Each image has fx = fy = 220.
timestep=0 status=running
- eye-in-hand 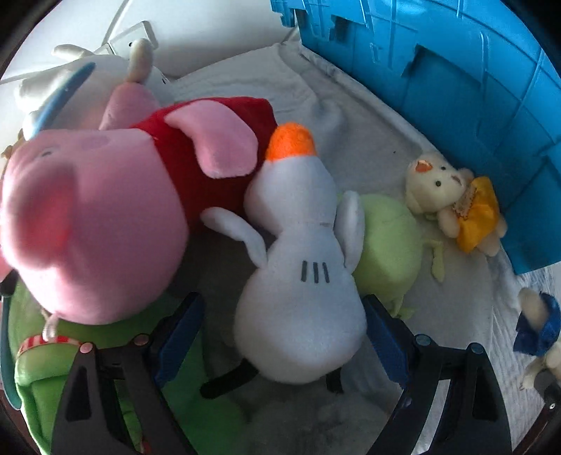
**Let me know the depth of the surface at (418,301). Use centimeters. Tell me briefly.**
12.6 centimetres, roughly.

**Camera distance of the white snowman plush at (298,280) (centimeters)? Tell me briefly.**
8.2 centimetres, roughly.

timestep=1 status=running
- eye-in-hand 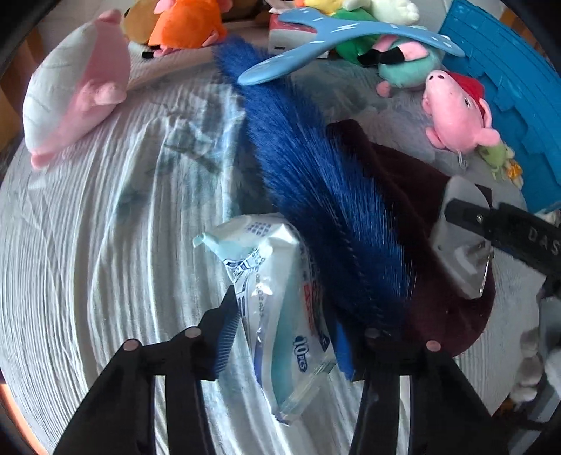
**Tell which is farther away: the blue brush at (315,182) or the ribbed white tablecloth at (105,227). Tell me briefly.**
That's the ribbed white tablecloth.

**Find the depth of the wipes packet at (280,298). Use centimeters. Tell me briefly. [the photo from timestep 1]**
8.0 centimetres, roughly.

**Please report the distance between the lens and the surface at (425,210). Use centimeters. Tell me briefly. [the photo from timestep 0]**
Somewhere near 14.3 centimetres.

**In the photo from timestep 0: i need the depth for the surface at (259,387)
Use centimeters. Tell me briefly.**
Somewhere near 11.7 centimetres.

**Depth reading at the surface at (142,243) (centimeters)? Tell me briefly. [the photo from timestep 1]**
Maybe 13.1 centimetres.

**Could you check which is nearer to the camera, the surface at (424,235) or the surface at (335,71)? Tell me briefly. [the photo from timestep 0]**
It's the surface at (424,235).

